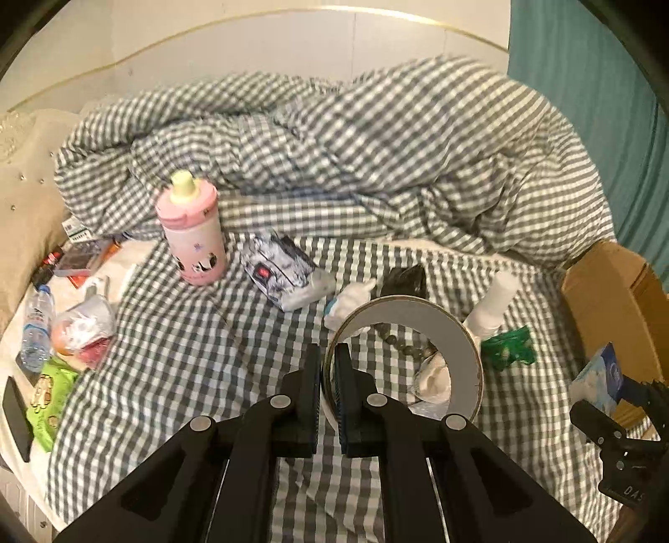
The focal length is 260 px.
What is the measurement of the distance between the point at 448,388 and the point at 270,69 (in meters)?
1.284

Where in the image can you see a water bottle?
(38,325)

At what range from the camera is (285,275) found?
31.8cm

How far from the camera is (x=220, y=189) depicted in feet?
1.230

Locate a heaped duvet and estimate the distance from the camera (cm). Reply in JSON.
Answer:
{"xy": [334, 146], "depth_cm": 31.1}

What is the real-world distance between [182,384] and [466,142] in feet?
1.576

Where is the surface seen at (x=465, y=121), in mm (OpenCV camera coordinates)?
(193, -227, 262)

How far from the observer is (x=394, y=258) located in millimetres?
384

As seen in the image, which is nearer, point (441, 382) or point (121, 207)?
point (441, 382)

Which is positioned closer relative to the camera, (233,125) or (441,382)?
(441,382)

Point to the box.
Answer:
(606, 293)

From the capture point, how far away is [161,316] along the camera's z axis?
296 mm

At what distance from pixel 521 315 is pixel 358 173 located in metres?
0.327

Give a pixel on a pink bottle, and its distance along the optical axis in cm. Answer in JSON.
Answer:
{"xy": [192, 234], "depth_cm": 28.5}

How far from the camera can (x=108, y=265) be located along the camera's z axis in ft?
1.233

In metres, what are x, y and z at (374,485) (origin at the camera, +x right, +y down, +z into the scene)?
(0.044, 0.180, 0.179)

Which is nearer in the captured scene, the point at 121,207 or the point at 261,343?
the point at 261,343

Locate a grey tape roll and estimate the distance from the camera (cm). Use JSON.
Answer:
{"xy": [459, 350], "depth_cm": 13.1}

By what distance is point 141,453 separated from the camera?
17.7 cm

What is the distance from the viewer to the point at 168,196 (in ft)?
0.881

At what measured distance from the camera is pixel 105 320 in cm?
25.9

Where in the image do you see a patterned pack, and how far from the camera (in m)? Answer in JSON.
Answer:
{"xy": [280, 267], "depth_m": 0.325}

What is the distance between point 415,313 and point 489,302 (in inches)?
6.98
